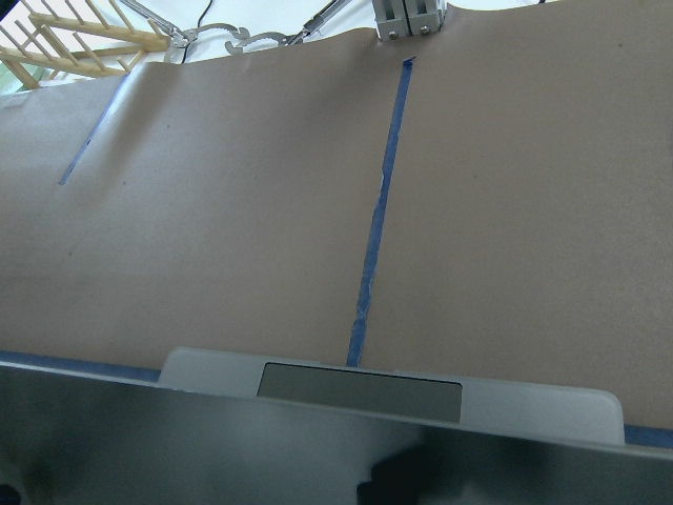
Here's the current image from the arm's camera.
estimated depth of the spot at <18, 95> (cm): 75.2
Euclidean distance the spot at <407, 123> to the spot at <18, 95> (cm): 65.0
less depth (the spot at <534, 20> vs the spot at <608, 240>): spot at <608, 240>
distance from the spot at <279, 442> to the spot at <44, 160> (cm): 60.0
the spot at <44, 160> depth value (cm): 61.6
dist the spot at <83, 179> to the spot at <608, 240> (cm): 54.0
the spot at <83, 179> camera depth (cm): 56.6
